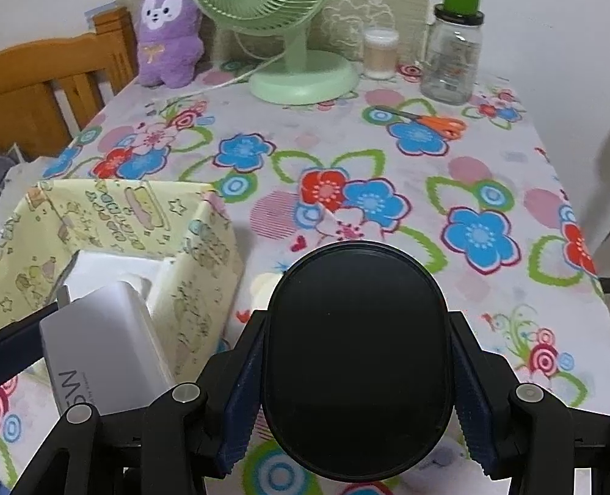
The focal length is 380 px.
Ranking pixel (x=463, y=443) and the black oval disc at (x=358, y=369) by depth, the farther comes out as pixel (x=463, y=443).
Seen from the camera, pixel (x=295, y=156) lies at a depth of 42.9 cm.
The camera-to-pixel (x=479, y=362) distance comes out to 8.7 cm.
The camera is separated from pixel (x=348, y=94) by 52.1 cm.
